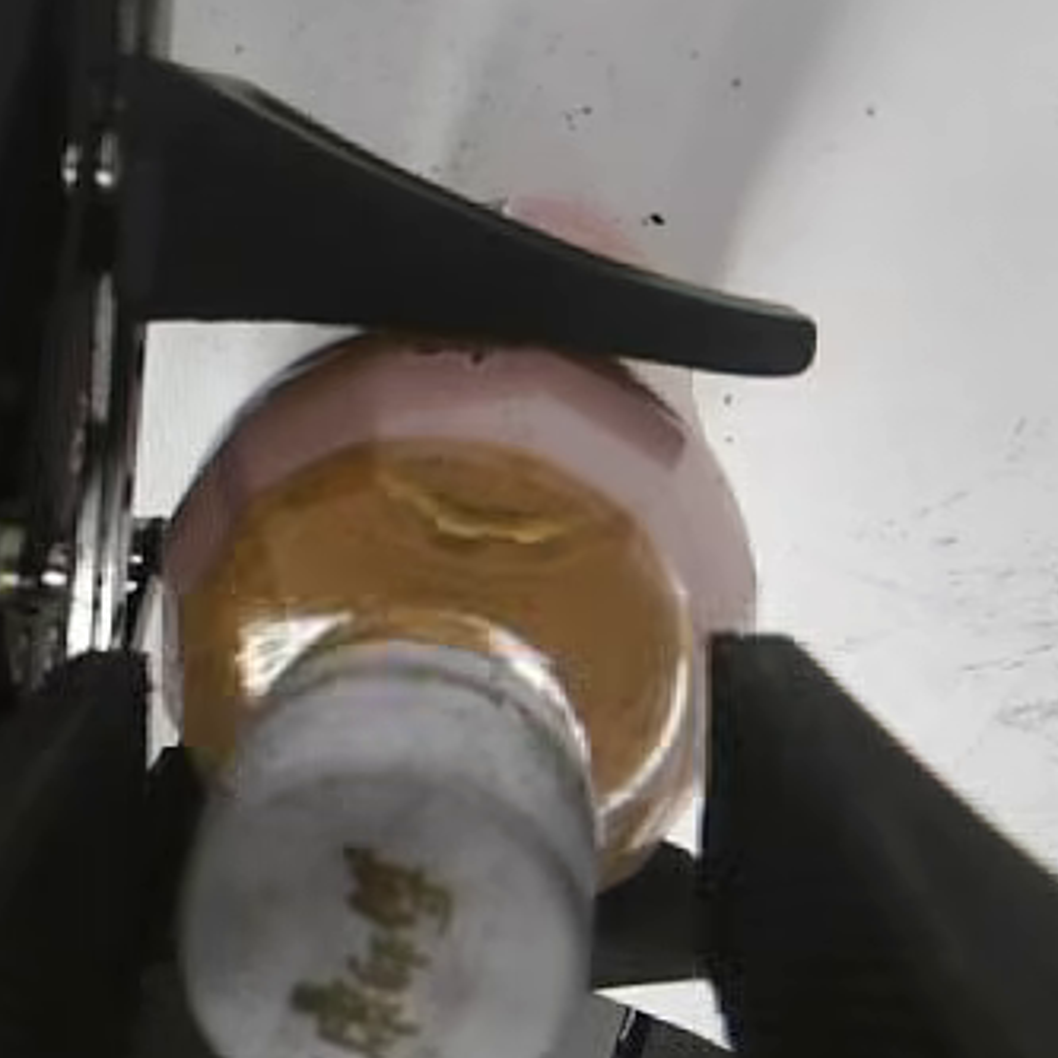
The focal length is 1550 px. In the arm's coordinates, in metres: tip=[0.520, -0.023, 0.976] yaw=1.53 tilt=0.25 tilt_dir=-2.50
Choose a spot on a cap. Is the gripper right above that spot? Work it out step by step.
Cap: at (382, 926)
Where the gripper would land: (430, 760)
Offset right in the image ≈ 0.001 m
Offset up in the image ≈ 0.002 m
Image right, in the arm's axes = (cos(yaw), sin(yaw)) = (cos(1.53), sin(1.53)) = (0.041, 0.999)
Image up, in the arm's axes = (-sin(yaw), cos(yaw)) = (-0.999, 0.041)
Move = offset right × image right + offset up × image up = 0.001 × (0.041, 0.999) + 0.002 × (-0.999, 0.041) = (-0.002, 0.001) m
Target = tip + move = (0.520, -0.023) + (-0.002, 0.001) = (0.518, -0.022) m
Length of the move = √((-0.002)² + 0.001²) = 0.002 m
Lined up (within 0.02 m)? 0.002 < 0.02, so yes
